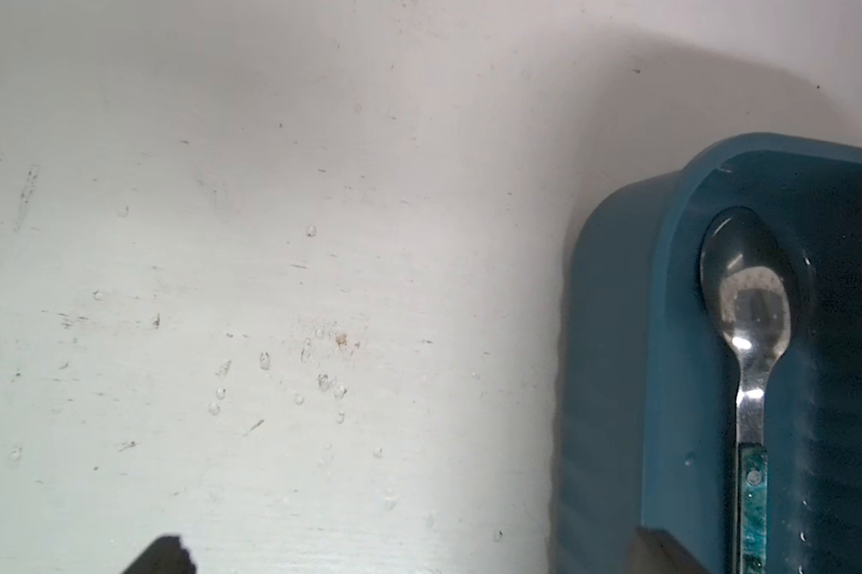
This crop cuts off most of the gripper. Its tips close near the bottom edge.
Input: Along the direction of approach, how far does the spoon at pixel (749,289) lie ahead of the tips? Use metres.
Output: 0.152 metres
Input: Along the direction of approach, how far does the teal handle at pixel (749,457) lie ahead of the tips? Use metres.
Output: 0.122 metres
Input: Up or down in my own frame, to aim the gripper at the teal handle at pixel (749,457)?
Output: down
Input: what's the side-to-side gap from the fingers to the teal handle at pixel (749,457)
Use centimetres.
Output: right 14.5 centimetres
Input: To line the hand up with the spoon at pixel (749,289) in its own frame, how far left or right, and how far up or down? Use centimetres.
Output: right 14.4 centimetres; down 4.6 centimetres
